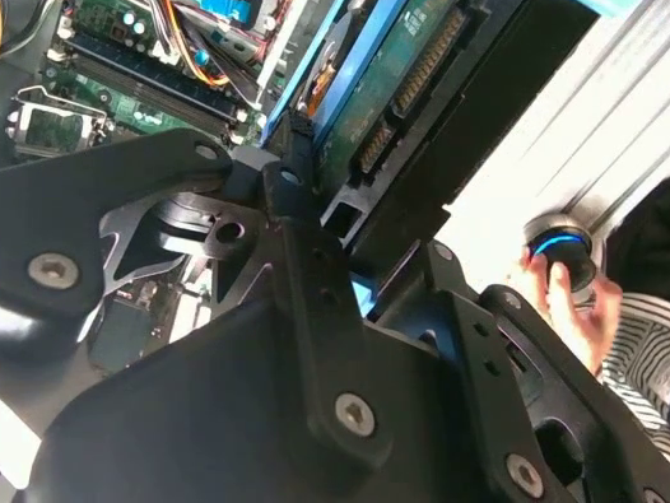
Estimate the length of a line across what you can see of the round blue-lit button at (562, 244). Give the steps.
Physical span ~ 7.4 cm
Opposite edges: (533, 219), (595, 272)
Span in the image = sqrt((595 - 533)**2 + (272 - 219)**2) = 82 px
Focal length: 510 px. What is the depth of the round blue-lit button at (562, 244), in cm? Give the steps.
Distance from the camera = focal length * physical span / span in the image = 510 * 7.4 / 82 = 46.0 cm
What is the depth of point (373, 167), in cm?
12.5
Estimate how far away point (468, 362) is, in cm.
8.2
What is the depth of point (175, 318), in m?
0.484
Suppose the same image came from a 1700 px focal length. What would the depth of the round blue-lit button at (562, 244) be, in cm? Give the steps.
Distance from the camera = focal length * physical span / span in the image = 1700 * 7.4 / 82 = 153.4 cm
